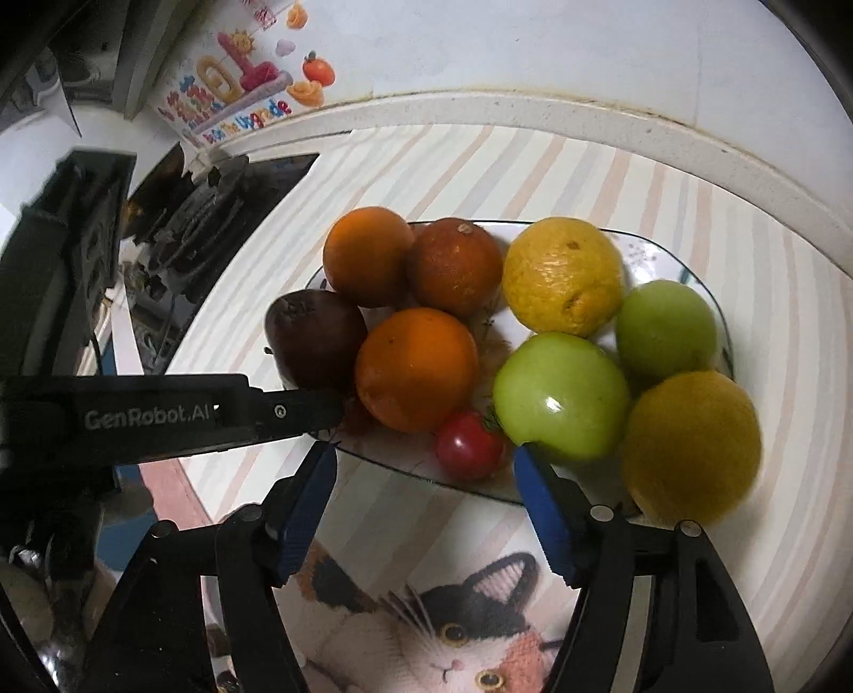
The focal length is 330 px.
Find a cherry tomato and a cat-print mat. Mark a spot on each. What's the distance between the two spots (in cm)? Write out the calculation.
Cherry tomato: at (469, 445), depth ≈ 13.6 cm
Cat-print mat: at (453, 629), depth ≈ 13.9 cm
Gap in the image plane ≈ 11.3 cm
Depth gap = 13.9 − 13.6 = 0.3 cm
Straight-line distance = √(gap in the image plane² + depth gap²) = √(11.3² + 0.3²) = 11.3 cm
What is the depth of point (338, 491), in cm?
19.4
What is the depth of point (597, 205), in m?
0.21
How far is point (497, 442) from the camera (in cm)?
13.7
